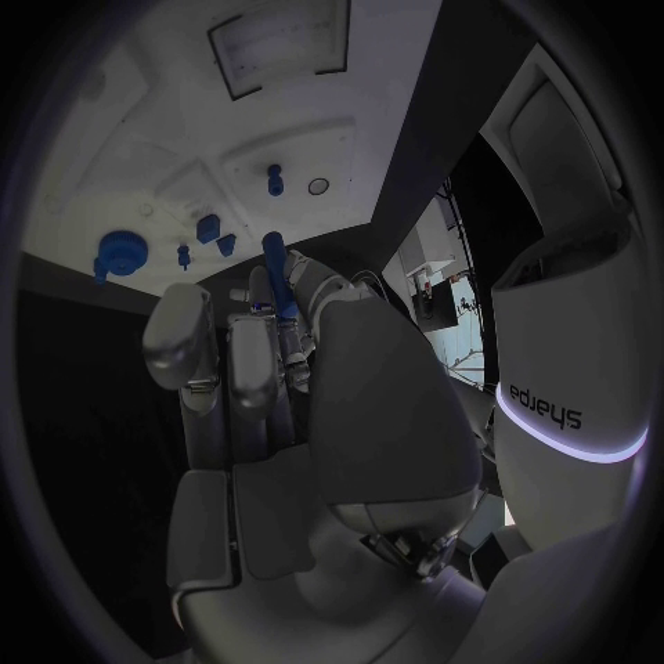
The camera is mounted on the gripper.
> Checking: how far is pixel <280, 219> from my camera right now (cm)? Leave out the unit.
21.1
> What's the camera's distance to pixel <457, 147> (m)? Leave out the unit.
0.149
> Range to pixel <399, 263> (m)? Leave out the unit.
1.584
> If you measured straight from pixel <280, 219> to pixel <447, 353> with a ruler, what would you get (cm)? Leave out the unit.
414.0
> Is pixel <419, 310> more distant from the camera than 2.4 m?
no
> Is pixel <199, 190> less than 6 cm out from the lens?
no
